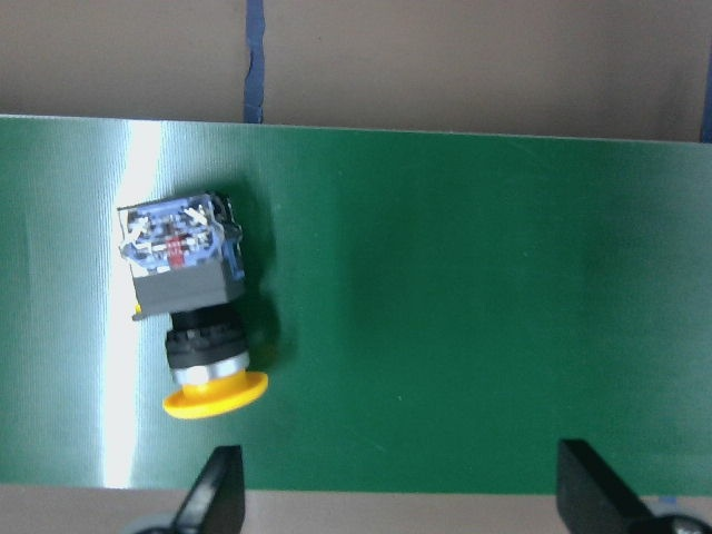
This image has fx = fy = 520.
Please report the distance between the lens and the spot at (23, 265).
Its depth is about 20.8 centimeters.

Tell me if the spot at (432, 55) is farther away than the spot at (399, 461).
Yes.

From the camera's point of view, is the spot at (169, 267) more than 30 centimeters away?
No.

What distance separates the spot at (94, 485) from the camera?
It's roughly 21.7 centimeters from the lens.

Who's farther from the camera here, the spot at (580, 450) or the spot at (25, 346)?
I think the spot at (25, 346).

